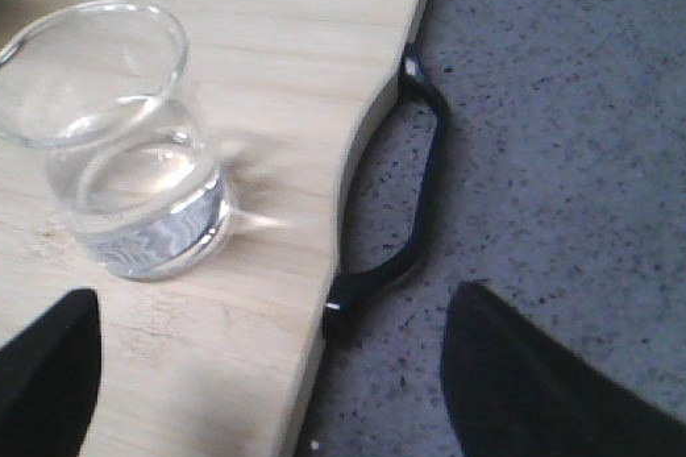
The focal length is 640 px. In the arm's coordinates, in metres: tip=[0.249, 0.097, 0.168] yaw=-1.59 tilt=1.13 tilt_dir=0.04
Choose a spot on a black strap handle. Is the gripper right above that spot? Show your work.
Black strap handle: pixel (350, 289)
Going straight down, the gripper lands at: (311, 429)
Gap right in the picture: about 0.012 m
Gap up in the picture: about 0.032 m
Picture right, in the arm's axes = (cos(yaw), sin(yaw)) = (cos(-1.59), sin(-1.59)) = (-0.019, -1.000)
Picture up, in the arm's axes = (-sin(yaw), cos(yaw)) = (1.000, -0.019)
Move = gap right * picture right + gap up * picture up = 0.012 * (-0.019, -1.000) + 0.032 * (1.000, -0.019) = (0.032, -0.013) m
Target = tip + move = (0.249, 0.097) + (0.032, -0.013) = (0.281, 0.084) m
Length of the move = sqrt(0.032^2 + (-0.013)^2) = 0.035 m
Lined up (within 0.02 m)? 0.035 >= 0.02, so no
